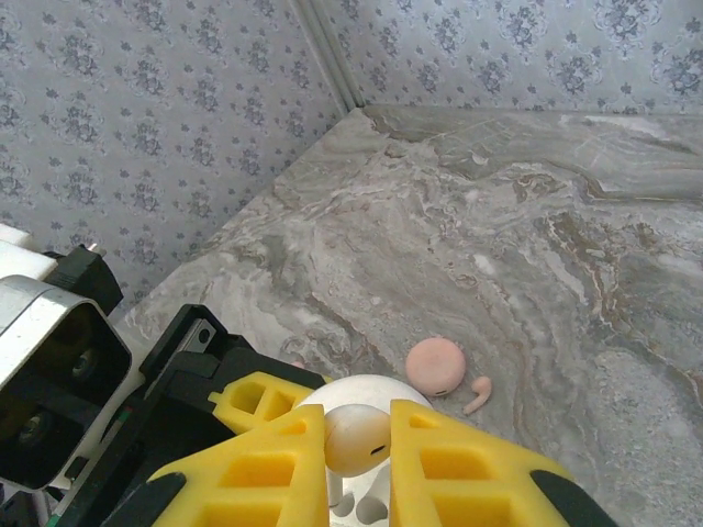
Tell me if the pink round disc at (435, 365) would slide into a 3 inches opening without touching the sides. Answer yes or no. Yes
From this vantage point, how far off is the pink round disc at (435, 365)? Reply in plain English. Looking through the camera, the pink round disc at (435, 365) is about 13.5 inches away.
